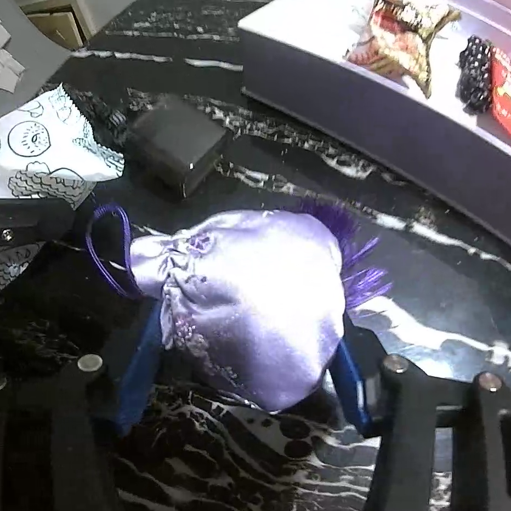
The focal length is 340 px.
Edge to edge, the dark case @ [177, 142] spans 0.051 meters.
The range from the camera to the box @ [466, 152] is 0.142 meters.
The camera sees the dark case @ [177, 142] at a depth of 0.174 meters.
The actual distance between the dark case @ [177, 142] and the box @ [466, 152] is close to 0.152 meters.
